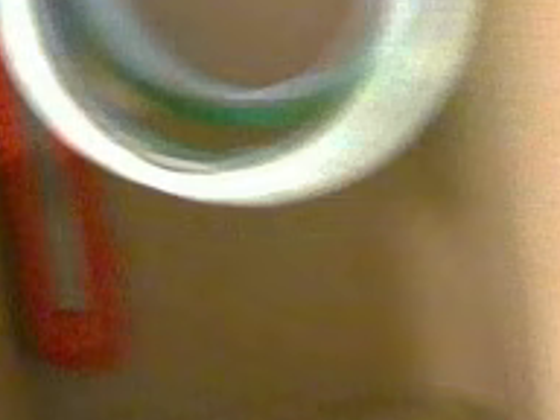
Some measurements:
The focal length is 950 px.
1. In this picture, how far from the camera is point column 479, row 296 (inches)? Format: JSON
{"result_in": 11.0}
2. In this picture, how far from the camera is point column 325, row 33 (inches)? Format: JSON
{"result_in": 10.5}
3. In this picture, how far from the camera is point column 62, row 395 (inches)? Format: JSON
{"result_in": 11.1}
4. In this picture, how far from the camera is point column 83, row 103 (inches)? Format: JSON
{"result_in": 7.9}
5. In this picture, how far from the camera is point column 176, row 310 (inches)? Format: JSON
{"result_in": 11.0}
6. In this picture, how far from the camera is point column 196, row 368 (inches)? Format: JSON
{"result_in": 11.1}
